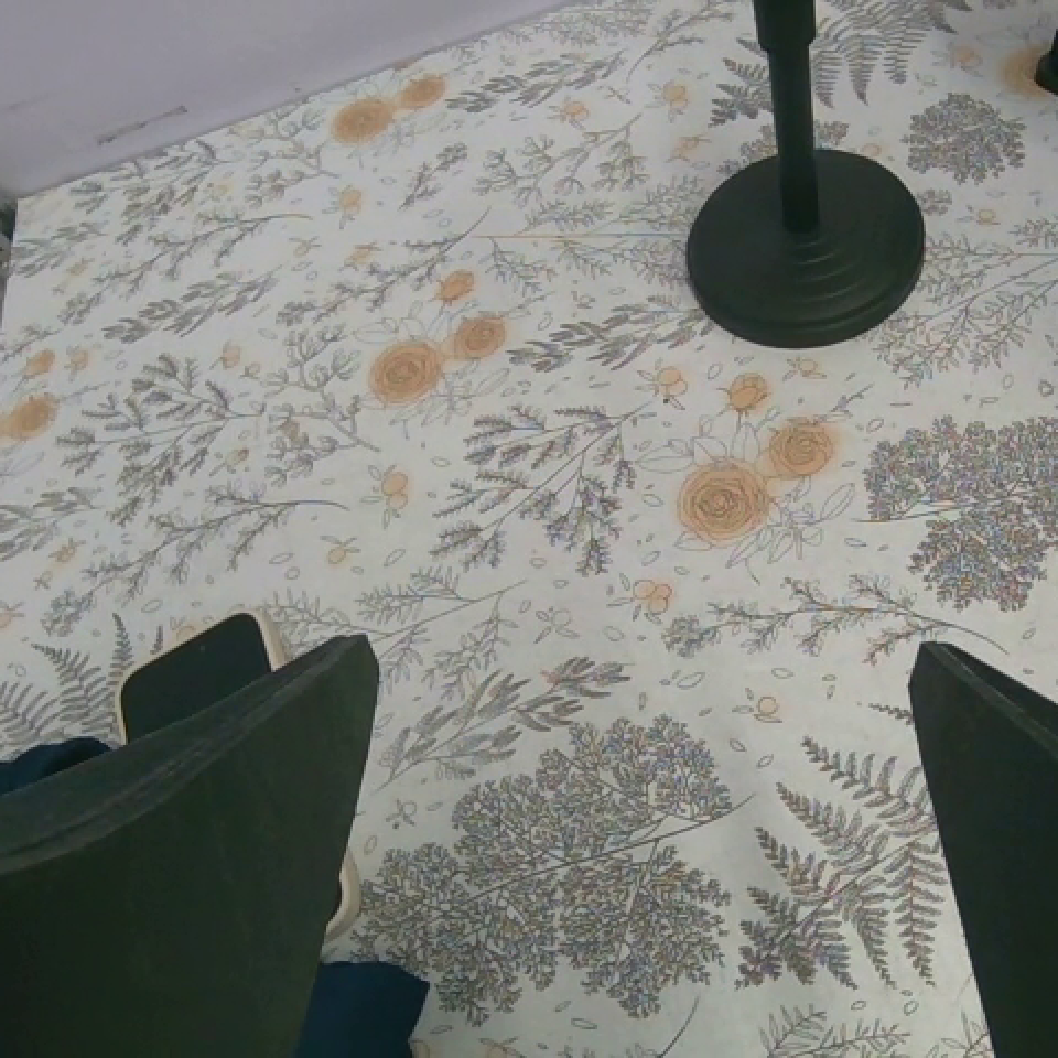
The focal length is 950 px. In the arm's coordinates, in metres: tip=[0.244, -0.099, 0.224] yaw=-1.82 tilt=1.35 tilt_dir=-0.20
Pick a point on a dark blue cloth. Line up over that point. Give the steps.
Dark blue cloth: pixel (366, 997)
Spot straight below the gripper: (780, 864)
Gap right in the picture: about -0.138 m
Gap up in the picture: about -0.043 m
Picture right, in the arm's axes = (cos(yaw), sin(yaw)) = (cos(-1.82), sin(-1.82)) = (-0.247, -0.969)
Picture up, in the arm's axes = (-sin(yaw), cos(yaw)) = (0.969, -0.247)
Move = gap right * picture right + gap up * picture up = -0.138 * (-0.247, -0.969) + (-0.043) * (0.969, -0.247) = (-0.008, 0.144) m
Goal = tip + move = (0.244, -0.099) + (-0.008, 0.144) = (0.236, 0.045) m
Length of the move = sqrt((-0.008)^2 + 0.144^2) = 0.144 m
Lined up already (within 0.02 m)? 0.144 >= 0.02, so no
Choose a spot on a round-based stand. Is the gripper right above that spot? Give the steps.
Round-based stand: pixel (796, 287)
Spot straight below the gripper: (780, 864)
Gap right in the picture: about 0.023 m
Gap up in the picture: about 0.248 m
Picture right, in the arm's axes = (cos(yaw), sin(yaw)) = (cos(-1.82), sin(-1.82)) = (-0.247, -0.969)
Picture up, in the arm's axes = (-sin(yaw), cos(yaw)) = (0.969, -0.247)
Move = gap right * picture right + gap up * picture up = 0.023 * (-0.247, -0.969) + 0.248 * (0.969, -0.247) = (0.235, -0.084) m
Goal = tip + move = (0.244, -0.099) + (0.235, -0.084) = (0.479, -0.183) m
Length of the move = sqrt(0.235^2 + (-0.084)^2) = 0.250 m
Lined up (within 0.02 m)? 0.250 >= 0.02, so no
